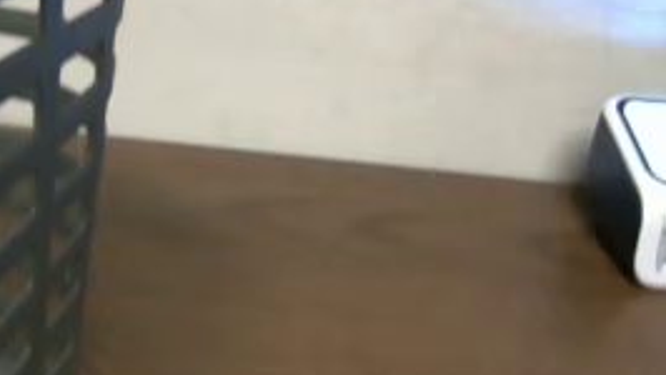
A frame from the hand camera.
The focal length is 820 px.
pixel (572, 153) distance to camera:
64.2 cm.
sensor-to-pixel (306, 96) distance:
62.3 cm.
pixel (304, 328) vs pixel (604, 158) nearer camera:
Pixel (304, 328).
